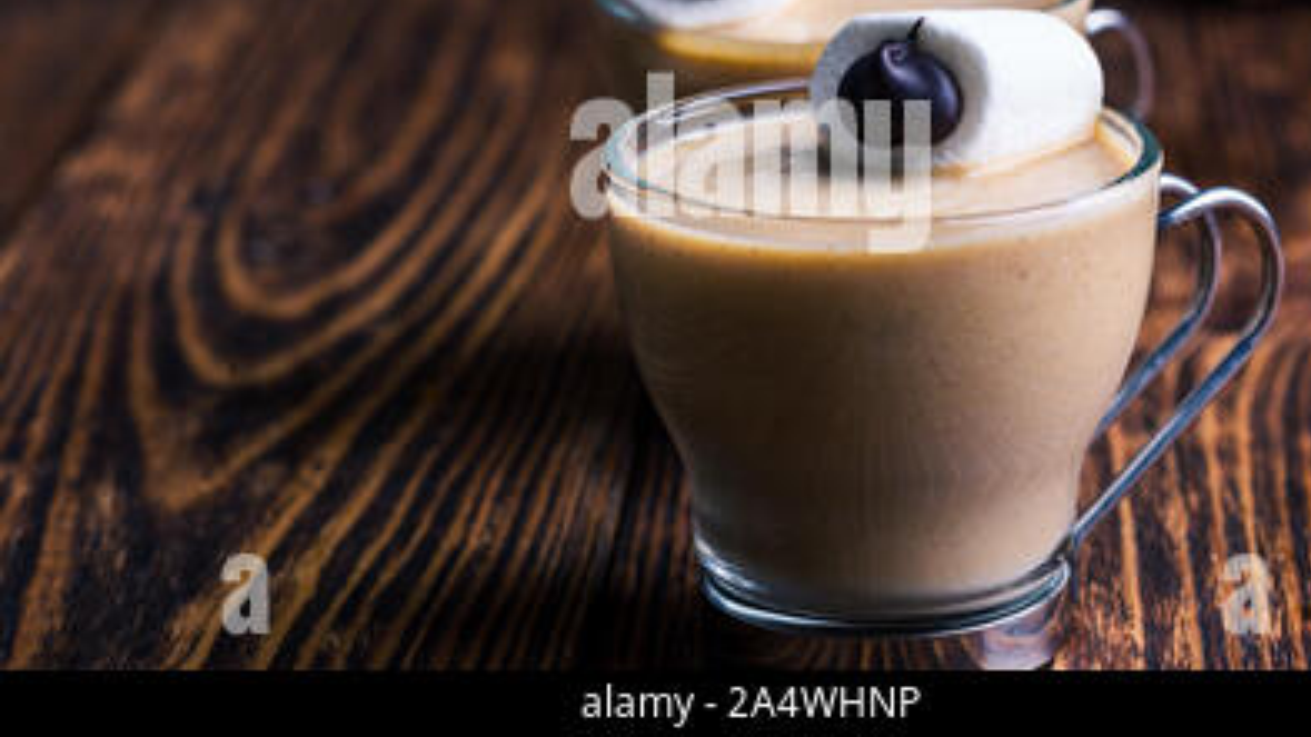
Range to pixel 1309,278 in mm? Roughly is fine. Tell me briefly. It's about 702 millimeters away.
The glass mug at 905,388 — depth in mm? Roughly is fine. Tell me briefly. Somewhere near 512 millimeters.
Say the depth of the white marshmallow at 989,75. In mm, please. Roughly is fine. Tell me briefly. 522 millimeters or so.
What distance is the clear glass mug handle at 1189,325 from the camera at in mm? Roughly is fine. Tell me briefly. Looks like 542 millimeters.
Looking at this photo, what's the depth of the glass rim at 795,85 in mm? Roughly is fine. Tell me briefly. It's 561 millimeters away.
Is it pixel 452,548 or pixel 311,315 that's closer to the camera? Tell me briefly. It's pixel 452,548.
